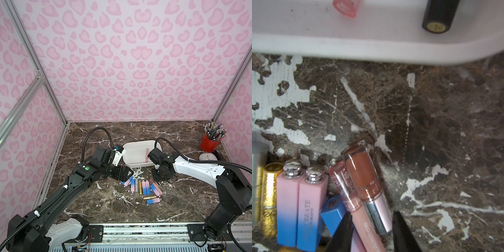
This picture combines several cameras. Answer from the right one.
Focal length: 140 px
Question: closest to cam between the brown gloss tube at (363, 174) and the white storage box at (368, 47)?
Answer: The white storage box

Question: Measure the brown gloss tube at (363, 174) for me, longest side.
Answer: Around 7.9 cm

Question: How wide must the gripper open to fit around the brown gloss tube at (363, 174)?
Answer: Around 2.0 cm

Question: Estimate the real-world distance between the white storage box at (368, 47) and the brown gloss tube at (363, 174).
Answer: Around 9.1 cm

